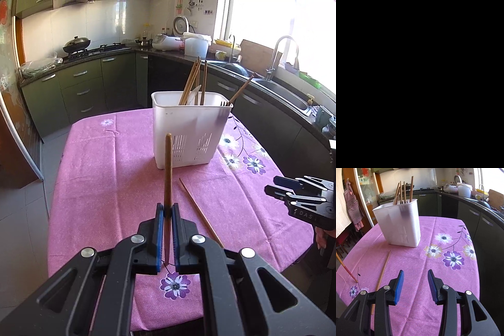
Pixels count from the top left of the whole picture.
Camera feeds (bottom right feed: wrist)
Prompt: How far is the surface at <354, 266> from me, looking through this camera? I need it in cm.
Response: 24.7 centimetres

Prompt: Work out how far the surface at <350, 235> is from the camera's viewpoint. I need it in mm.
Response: 1419 millimetres

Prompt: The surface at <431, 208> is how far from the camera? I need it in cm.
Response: 162.6 centimetres

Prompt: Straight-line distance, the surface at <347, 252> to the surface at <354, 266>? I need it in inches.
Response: 67.8 inches

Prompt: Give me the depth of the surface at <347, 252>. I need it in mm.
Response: 1256 millimetres

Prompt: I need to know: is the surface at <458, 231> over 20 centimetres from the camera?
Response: yes

